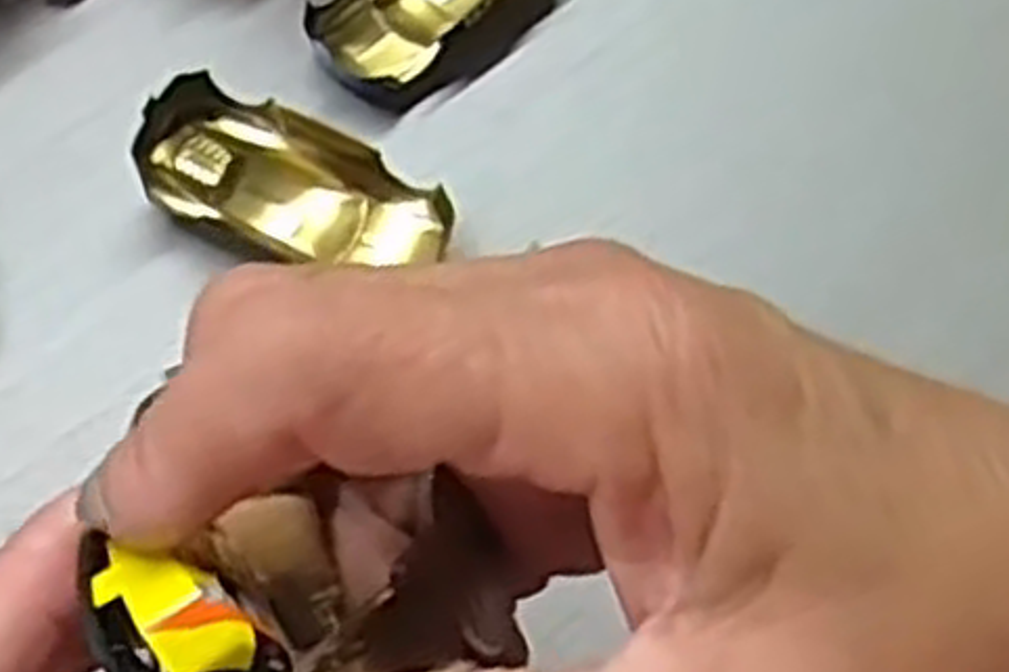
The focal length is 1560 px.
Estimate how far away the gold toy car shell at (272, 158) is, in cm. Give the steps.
Endpoints: (138, 125), (445, 253)
Actual span ≈ 6.7 cm
Span in the image = √((445 − 138)² + (253 − 125)²) = 333 px
Depth = focal length × actual span / span in the image = 1560 × 6.7 / 333 = 31.4 cm
